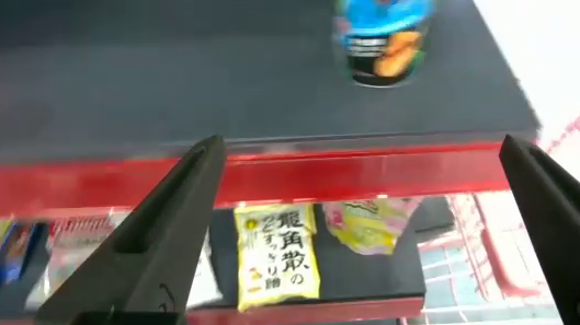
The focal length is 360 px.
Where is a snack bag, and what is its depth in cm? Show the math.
Pixel: (276, 274)
Edge pixels: (240, 259), (314, 253)
Size in the image = √((314 - 240)² + (259 - 253)²) = 74 px
True size ≈ 12.9 cm
Depth = focal length × true size / size in the image = 360 × 12.9 / 74 = 62.8 cm
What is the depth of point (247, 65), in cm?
29.4
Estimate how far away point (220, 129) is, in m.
0.25
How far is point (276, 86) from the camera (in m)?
0.28
